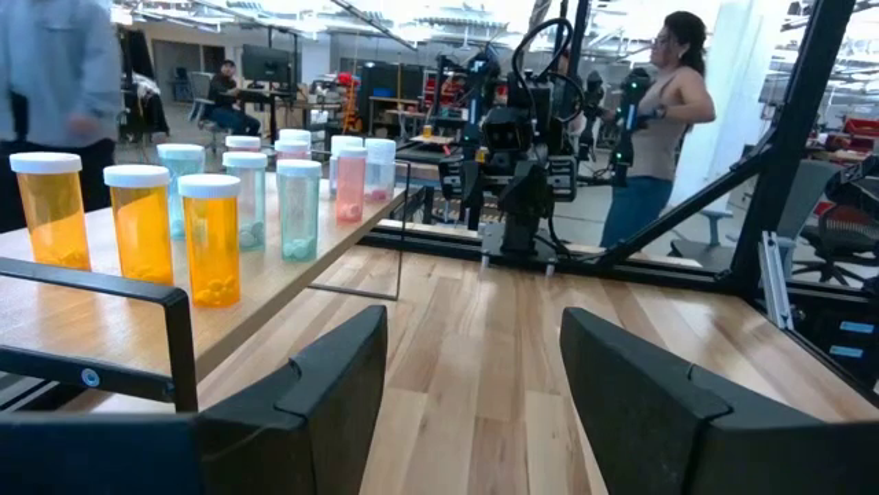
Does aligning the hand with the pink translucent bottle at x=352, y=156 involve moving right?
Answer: No.
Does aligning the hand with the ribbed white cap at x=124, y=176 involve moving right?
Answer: No.
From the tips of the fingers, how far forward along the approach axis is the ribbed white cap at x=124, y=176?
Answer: 10.7 cm.
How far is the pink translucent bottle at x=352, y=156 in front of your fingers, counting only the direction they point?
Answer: 27.8 cm.
